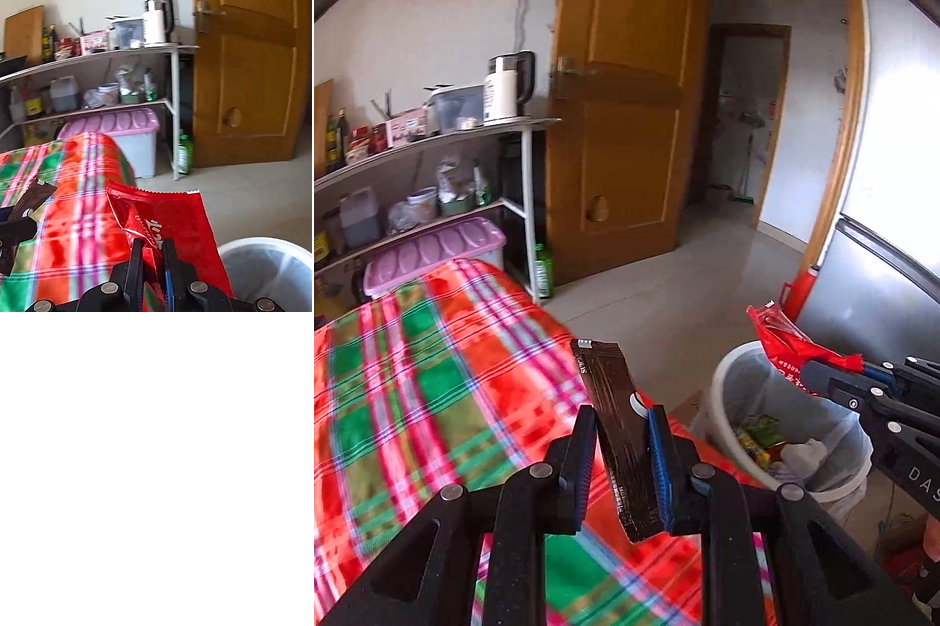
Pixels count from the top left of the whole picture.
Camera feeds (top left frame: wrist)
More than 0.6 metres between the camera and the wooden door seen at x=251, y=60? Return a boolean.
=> True
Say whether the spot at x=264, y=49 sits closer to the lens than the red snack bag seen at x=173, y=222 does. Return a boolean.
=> False
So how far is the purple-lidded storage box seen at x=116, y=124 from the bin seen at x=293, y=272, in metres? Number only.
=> 1.077
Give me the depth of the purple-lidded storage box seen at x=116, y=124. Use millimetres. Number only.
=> 1177
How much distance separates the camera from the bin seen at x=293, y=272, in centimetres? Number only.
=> 25.8
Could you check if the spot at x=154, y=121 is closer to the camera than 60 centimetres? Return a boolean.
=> False
